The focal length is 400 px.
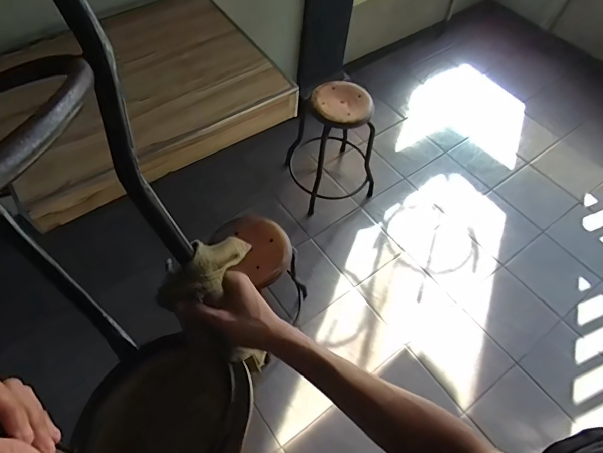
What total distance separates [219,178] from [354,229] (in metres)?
0.628

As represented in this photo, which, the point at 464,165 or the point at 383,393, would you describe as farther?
the point at 464,165

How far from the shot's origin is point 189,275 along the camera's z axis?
17.24 inches

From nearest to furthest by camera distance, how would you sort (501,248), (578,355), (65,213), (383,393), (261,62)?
(383,393) → (65,213) → (261,62) → (578,355) → (501,248)

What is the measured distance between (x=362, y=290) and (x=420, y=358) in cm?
32.6

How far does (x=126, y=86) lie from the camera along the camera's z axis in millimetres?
1199

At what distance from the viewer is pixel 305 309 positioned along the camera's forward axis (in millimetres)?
1567

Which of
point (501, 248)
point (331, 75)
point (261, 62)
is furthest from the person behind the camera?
point (331, 75)

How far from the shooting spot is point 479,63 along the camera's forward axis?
2535 mm

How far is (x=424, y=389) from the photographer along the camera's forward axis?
146.1cm

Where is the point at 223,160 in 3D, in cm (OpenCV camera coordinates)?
(-32.3, -27.0, 164.2)

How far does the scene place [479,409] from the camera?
4.649ft

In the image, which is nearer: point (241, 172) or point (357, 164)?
point (241, 172)

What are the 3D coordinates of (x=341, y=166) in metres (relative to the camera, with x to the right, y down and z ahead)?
(0.189, -0.285, 1.919)

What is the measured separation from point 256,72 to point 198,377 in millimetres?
945

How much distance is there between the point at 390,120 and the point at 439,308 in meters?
1.078

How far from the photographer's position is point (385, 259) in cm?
171.1

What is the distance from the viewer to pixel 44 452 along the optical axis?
0.238 meters

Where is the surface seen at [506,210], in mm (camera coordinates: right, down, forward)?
(918, -74, 1856)

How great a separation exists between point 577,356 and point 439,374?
0.521m

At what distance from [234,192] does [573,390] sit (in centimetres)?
146.7

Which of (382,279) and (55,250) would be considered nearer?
(55,250)

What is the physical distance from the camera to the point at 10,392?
23.7 centimetres
